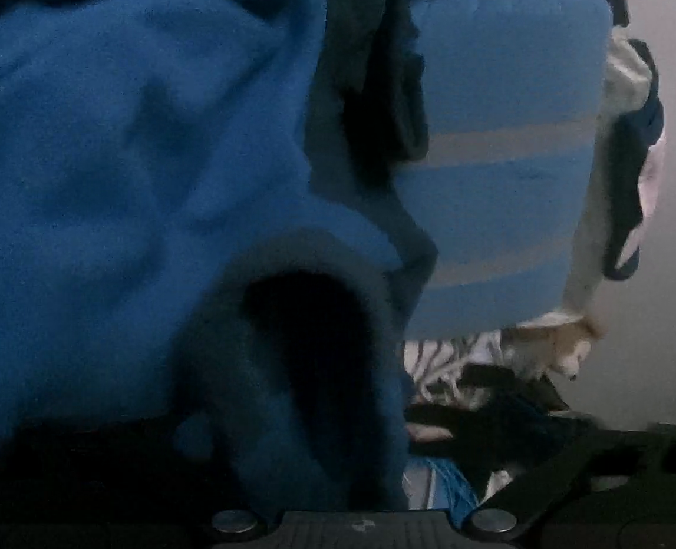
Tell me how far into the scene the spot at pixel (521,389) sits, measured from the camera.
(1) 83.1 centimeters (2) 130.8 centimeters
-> 1
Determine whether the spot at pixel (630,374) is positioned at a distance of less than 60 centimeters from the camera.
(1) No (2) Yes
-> 1
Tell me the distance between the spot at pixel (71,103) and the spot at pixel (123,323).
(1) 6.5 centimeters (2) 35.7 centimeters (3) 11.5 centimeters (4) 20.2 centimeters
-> 1
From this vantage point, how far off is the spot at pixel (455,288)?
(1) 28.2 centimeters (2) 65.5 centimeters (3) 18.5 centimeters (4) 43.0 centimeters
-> 2
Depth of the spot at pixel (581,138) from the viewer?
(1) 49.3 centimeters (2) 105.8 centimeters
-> 1
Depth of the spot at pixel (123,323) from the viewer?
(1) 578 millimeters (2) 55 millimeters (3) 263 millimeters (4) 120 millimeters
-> 4
